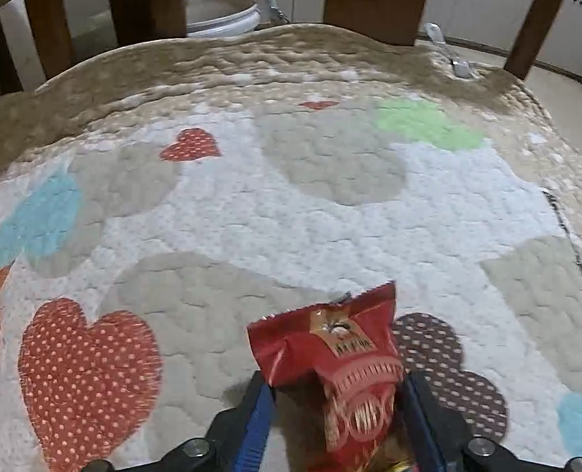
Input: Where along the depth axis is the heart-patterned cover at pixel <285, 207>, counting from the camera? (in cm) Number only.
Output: 20.2
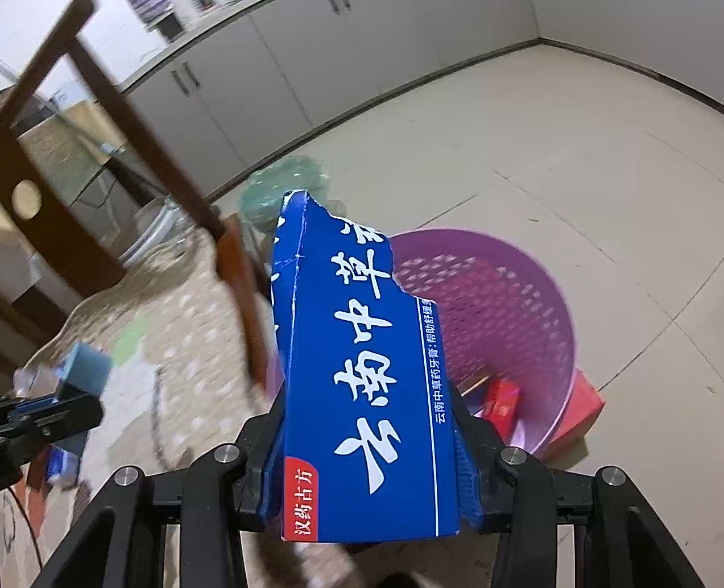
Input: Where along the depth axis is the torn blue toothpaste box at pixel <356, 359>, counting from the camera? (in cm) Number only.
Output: 10.0
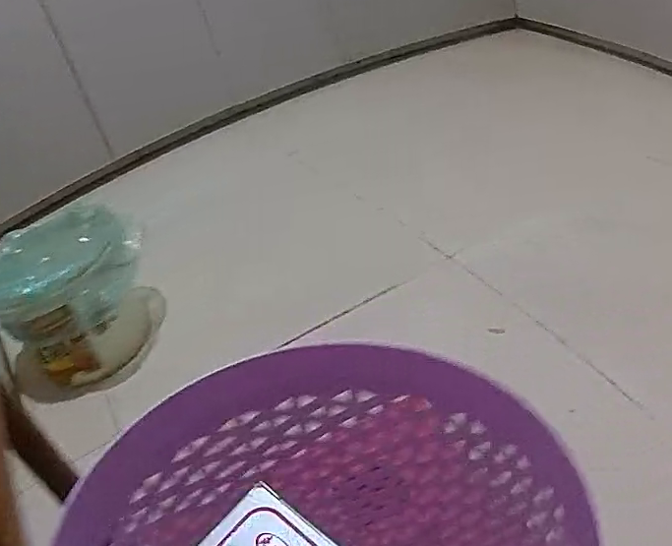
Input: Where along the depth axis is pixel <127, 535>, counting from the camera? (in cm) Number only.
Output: 24.5
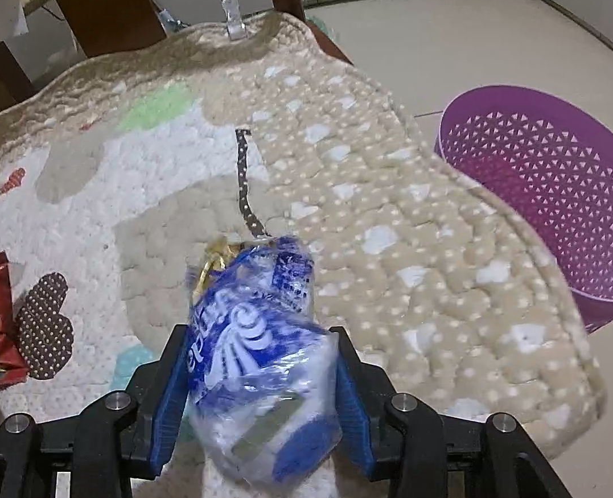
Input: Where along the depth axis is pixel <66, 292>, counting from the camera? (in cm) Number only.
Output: 18.1
